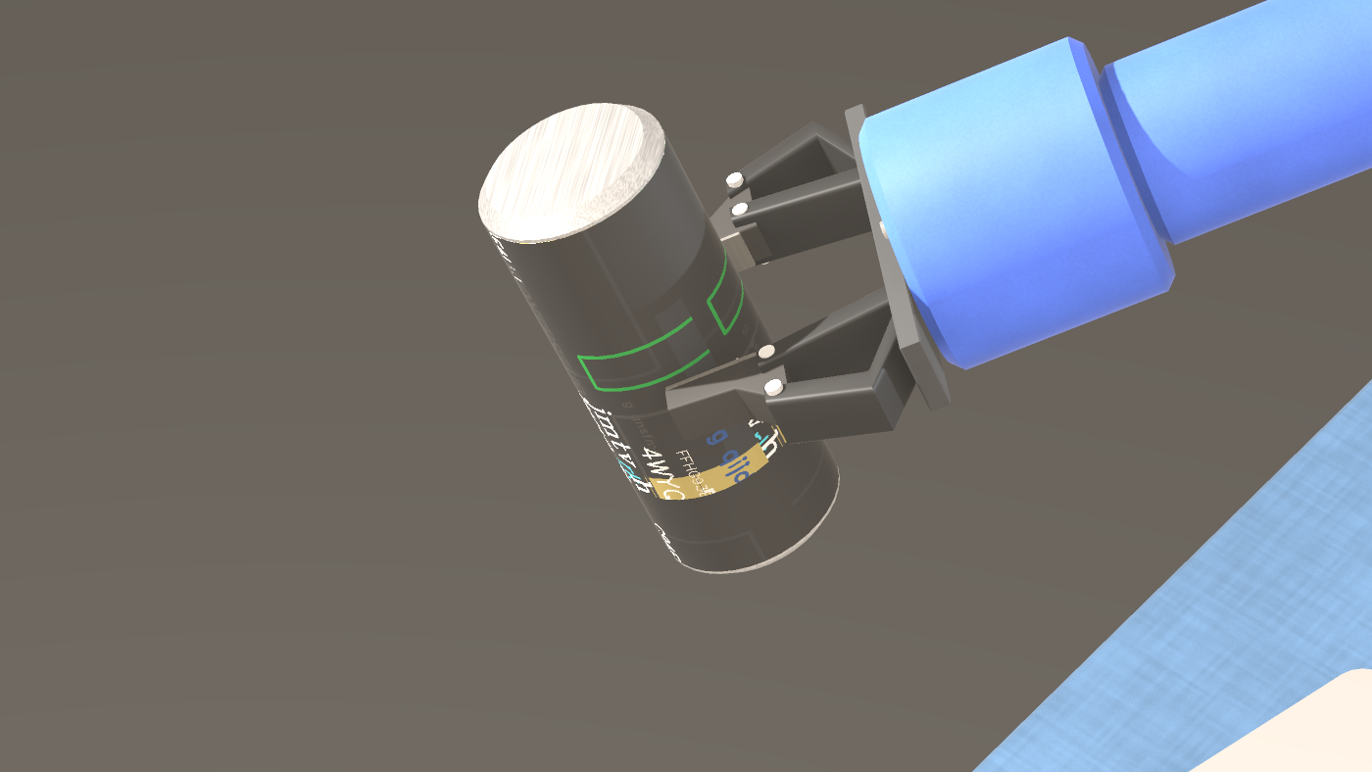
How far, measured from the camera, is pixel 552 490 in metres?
2.304

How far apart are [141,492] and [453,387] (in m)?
0.200

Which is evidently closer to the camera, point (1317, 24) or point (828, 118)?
point (1317, 24)

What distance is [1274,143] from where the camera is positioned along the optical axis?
0.998 metres

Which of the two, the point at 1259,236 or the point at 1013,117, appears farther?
the point at 1259,236

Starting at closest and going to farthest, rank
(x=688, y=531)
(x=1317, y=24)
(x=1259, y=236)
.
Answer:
(x=1317, y=24), (x=688, y=531), (x=1259, y=236)

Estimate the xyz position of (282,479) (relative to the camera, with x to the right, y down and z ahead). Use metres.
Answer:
(-0.241, 0.056, 2.316)

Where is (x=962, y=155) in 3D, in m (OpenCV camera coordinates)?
(0.072, -0.060, 1.002)

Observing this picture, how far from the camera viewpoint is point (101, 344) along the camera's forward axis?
239.8 cm

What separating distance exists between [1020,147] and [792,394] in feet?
0.284

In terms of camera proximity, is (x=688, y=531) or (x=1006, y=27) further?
(x=1006, y=27)

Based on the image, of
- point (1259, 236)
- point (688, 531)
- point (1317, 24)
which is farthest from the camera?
point (1259, 236)

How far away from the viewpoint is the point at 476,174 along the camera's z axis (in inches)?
98.24

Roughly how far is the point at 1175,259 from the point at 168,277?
0.633 meters

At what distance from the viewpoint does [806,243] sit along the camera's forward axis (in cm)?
106.7

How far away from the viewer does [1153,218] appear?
1.011 meters

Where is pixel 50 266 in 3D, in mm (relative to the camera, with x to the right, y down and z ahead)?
(-402, -75, 2447)

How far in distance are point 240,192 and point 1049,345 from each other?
53.1 cm

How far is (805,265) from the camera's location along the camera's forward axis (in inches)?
95.65

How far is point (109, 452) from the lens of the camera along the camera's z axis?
233.5cm

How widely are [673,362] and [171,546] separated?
1.299 m

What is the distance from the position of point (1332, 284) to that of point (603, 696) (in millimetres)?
550

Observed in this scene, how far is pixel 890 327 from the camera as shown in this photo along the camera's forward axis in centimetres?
100.2
